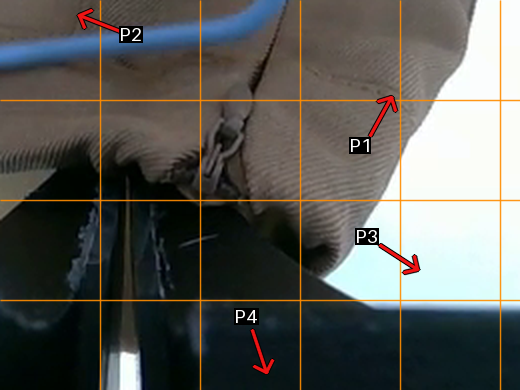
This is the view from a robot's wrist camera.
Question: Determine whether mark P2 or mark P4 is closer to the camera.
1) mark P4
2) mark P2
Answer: 1

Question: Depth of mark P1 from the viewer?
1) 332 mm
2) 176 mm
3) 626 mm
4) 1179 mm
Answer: 2

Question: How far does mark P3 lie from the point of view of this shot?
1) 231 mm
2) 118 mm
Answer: 1

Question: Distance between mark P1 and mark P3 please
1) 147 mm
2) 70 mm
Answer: 2

